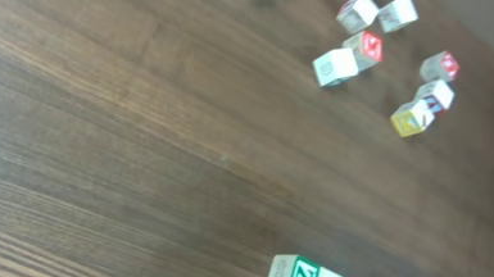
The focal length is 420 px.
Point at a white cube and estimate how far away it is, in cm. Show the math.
Pixel: (335, 66)
Edge pixels: (315, 73), (354, 60)
Apparent span = sqrt((354 - 315)^2 + (73 - 60)^2) = 41 px
Real span: about 4.1 cm
Distance from the camera = focal length * real span / apparent span = 420 * 4.1 / 41 = 42.0 cm
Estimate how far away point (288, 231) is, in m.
0.396
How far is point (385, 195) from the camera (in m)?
0.467
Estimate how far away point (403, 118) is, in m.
0.485
